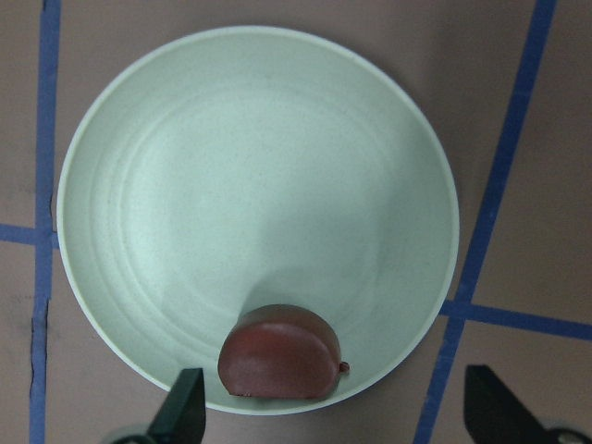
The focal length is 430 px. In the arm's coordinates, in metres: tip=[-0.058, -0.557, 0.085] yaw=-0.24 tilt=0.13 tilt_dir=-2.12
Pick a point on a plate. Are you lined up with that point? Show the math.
Plate: at (252, 168)
Going straight down, the gripper lands at: (326, 291)
Gap right in the image ≈ -0.040 m
Gap up in the image ≈ 0.070 m
Image right, in the arm's axes = (cos(yaw), sin(yaw)) = (cos(-0.24), sin(-0.24)) = (0.971, -0.238)
Image up, in the arm's axes = (-sin(yaw), cos(yaw)) = (0.238, 0.971)
Move = gap right × image right + gap up × image up = -0.040 × (0.971, -0.238) + 0.070 × (0.238, 0.971) = (-0.022, 0.077) m
Goal = tip + move = (-0.058, -0.557) + (-0.022, 0.077) = (-0.080, -0.480) m
Length of the move = √((-0.022)² + 0.077²) = 0.080 m
Lined up (within 0.02 m)? 0.080 ≥ 0.02, so no
